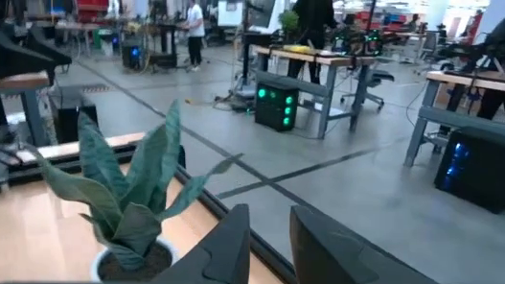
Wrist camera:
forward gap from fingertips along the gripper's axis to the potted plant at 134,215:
5.3 inches
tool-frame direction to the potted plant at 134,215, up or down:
down
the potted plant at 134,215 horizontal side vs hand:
left
